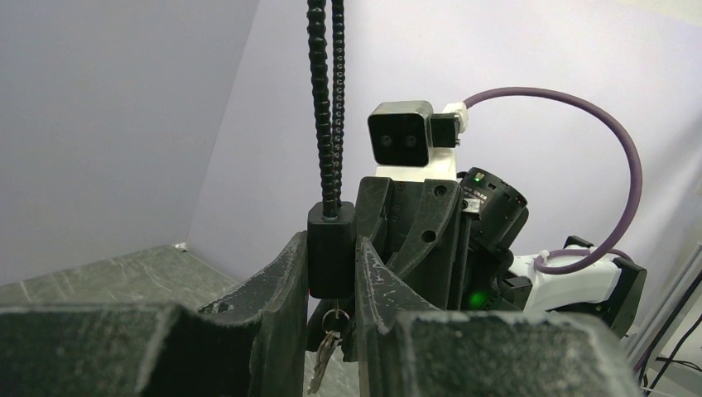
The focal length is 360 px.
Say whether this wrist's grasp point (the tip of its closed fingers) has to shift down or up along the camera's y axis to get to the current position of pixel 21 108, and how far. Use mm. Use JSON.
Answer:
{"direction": "up", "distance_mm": 153}

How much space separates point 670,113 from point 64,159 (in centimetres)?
108.3

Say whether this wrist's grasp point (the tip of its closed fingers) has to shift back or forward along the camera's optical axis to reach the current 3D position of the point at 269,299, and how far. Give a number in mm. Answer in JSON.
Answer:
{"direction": "back", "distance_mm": 67}

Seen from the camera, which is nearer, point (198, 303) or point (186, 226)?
point (198, 303)

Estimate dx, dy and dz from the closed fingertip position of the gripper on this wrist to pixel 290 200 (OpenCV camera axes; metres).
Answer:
(-0.139, -0.018, 0.721)

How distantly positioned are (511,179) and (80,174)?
82.6cm

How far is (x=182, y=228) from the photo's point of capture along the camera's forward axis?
0.948 meters

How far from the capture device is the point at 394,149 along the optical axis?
0.254 meters

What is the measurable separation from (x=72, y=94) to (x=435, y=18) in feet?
2.261

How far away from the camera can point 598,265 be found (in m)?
0.413

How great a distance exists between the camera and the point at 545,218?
727 millimetres

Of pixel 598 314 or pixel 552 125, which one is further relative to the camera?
pixel 552 125

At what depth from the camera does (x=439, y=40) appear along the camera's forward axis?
75.2cm

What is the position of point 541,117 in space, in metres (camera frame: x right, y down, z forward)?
(0.385, -0.167, 0.713)

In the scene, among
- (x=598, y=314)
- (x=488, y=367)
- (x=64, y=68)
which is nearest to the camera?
(x=488, y=367)

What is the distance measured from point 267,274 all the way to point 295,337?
0.023m

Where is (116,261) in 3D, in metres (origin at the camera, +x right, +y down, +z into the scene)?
(-0.507, 0.132, 0.768)

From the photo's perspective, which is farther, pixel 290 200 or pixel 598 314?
pixel 290 200

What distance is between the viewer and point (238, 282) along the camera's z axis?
0.893 meters

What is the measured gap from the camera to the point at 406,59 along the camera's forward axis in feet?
2.534

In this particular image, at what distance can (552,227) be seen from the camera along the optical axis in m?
0.724

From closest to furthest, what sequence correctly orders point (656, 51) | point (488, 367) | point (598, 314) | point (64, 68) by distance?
point (488, 367), point (598, 314), point (64, 68), point (656, 51)

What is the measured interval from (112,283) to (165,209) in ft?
0.716

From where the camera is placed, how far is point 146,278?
29.75 inches

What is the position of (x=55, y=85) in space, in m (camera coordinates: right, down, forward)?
(-0.454, -0.178, 0.546)

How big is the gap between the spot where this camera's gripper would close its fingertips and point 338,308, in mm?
32

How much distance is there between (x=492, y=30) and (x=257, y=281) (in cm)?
79.6
